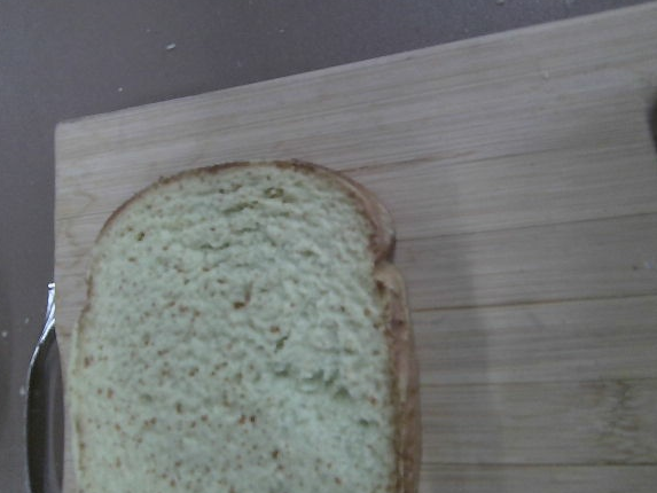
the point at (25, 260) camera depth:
232mm
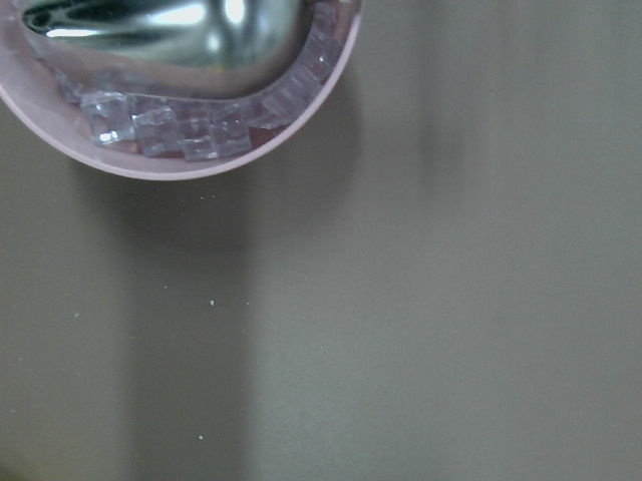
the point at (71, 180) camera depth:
328mm
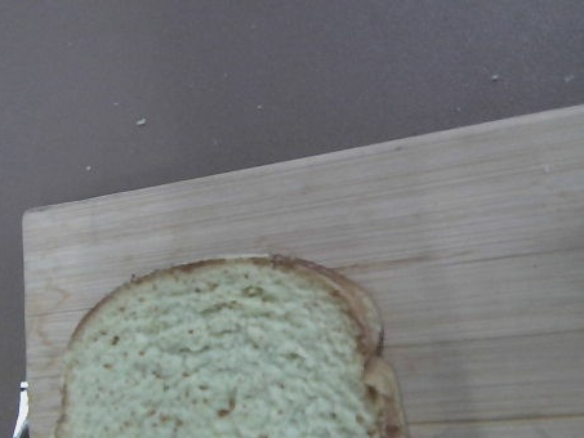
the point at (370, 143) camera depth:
210mm
